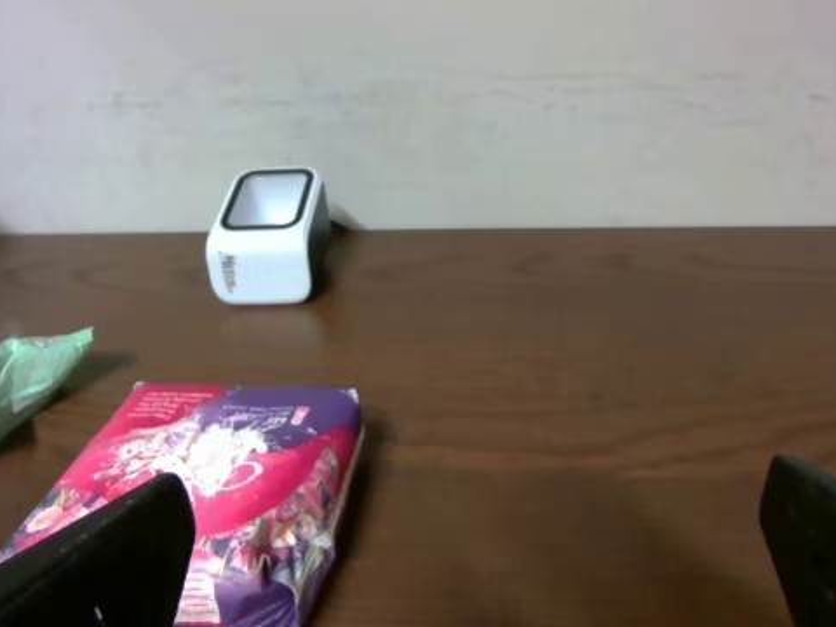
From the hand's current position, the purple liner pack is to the left.
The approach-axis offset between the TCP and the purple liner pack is fourteen centimetres.
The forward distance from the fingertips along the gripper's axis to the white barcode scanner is thirty-eight centimetres.
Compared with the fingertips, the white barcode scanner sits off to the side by sixteen centimetres to the left.
